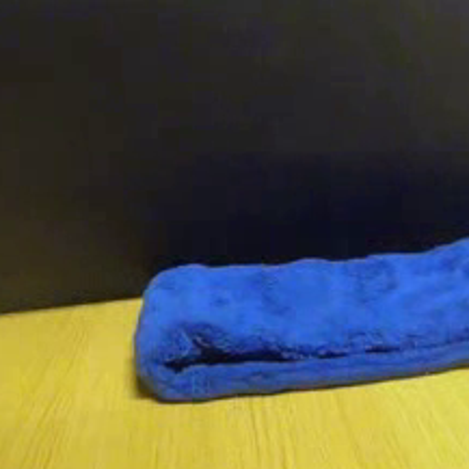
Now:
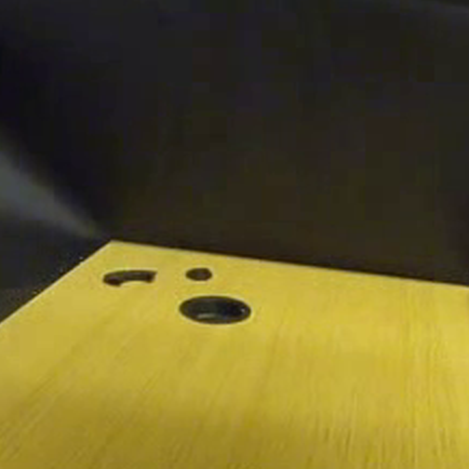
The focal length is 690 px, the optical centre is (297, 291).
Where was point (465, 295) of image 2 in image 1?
[131, 310]
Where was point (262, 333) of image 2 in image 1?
out of view
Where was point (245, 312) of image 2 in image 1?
out of view
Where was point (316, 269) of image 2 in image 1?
out of view
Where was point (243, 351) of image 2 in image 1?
out of view
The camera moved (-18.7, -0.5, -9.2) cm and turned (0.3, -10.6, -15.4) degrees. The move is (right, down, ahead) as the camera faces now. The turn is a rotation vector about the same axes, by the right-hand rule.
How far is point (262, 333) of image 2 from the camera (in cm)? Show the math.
Match in image 1: out of view, so can't triangulate
Estimated depth ≈ 50.3 cm
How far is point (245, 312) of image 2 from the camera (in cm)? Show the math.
Match in image 1: out of view, so can't triangulate
Estimated depth ≈ 53.8 cm
